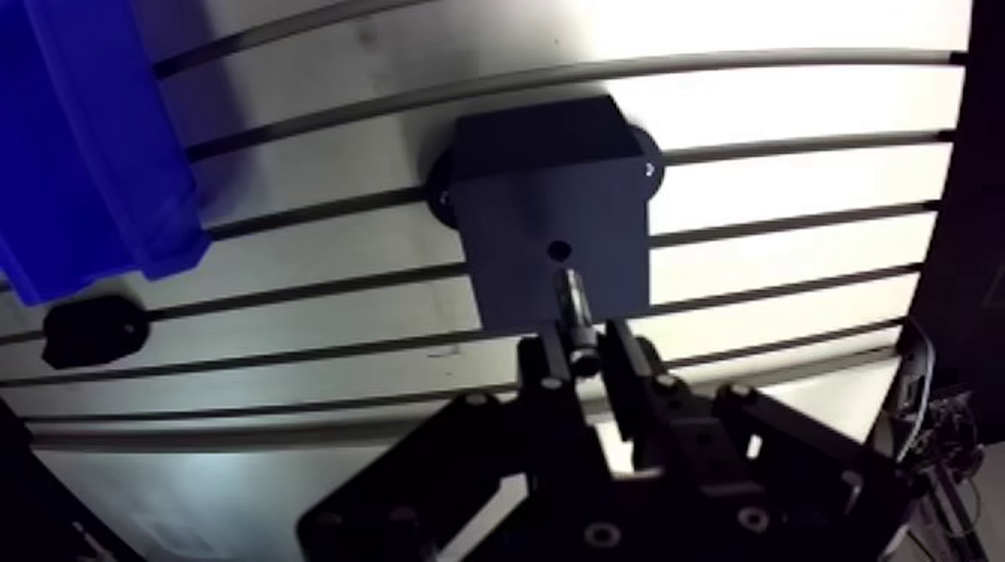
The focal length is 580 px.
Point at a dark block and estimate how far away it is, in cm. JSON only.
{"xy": [546, 195], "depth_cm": 21.1}
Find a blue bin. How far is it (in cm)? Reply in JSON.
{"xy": [77, 133], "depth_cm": 18.3}
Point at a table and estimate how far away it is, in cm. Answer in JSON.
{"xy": [793, 91], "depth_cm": 24.9}
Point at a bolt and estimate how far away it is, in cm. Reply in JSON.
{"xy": [572, 299], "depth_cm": 18.9}
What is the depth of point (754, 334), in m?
0.349
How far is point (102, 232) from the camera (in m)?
0.294
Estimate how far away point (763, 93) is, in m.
0.251
